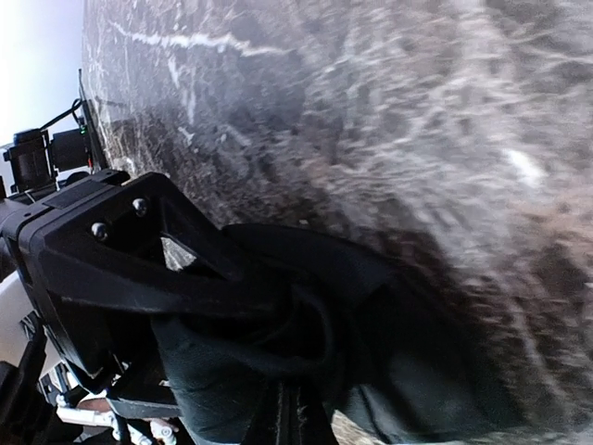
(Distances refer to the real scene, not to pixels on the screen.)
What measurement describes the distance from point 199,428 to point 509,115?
0.412 ft

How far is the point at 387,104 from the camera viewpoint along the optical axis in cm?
6.5

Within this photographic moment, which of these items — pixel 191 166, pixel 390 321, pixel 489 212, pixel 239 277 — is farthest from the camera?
pixel 191 166

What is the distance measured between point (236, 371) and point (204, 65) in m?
0.117

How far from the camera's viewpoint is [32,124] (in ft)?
1.644

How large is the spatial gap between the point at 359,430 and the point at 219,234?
0.094 m

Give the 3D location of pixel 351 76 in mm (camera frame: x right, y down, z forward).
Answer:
(15, -35, 70)

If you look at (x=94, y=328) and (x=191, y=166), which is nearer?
(x=94, y=328)

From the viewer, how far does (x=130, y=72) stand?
8.02 inches

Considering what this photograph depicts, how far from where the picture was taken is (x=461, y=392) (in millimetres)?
63

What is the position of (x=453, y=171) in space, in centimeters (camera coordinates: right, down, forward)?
(3.4, -1.0, 5.8)

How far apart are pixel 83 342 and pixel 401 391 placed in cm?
11.7

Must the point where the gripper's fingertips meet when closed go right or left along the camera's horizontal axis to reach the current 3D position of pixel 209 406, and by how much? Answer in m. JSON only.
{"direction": "left", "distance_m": 0.026}

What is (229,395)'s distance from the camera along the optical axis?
0.090 metres

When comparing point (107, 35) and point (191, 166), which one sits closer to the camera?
point (191, 166)

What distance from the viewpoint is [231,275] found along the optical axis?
0.099 meters

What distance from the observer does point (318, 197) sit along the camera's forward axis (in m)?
0.090

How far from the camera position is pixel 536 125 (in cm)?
4.2

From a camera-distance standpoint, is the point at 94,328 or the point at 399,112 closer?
the point at 399,112

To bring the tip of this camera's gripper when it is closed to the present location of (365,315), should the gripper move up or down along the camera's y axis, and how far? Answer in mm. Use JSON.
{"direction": "up", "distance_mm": 27}

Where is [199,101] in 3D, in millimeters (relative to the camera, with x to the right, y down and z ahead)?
(-39, -53, 129)

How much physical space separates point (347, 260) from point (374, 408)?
0.050m

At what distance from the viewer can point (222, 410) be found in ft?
0.301

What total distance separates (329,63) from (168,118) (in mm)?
119

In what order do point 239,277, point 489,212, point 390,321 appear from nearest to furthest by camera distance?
point 489,212 < point 390,321 < point 239,277

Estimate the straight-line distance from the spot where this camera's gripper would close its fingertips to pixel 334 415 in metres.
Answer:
0.041

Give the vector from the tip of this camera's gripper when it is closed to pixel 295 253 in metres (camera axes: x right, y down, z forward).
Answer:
(0.002, -0.043, 0.001)
